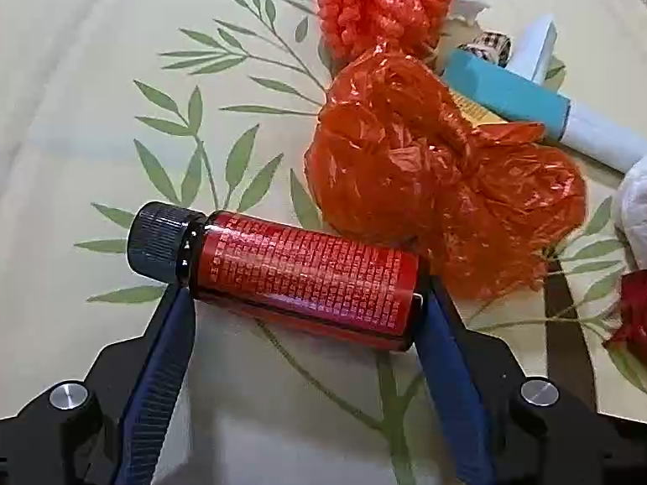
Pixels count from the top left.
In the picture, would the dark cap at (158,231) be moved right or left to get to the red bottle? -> right
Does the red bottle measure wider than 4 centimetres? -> no
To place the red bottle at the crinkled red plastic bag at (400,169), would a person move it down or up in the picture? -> up
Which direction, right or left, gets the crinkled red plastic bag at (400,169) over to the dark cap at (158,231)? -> left
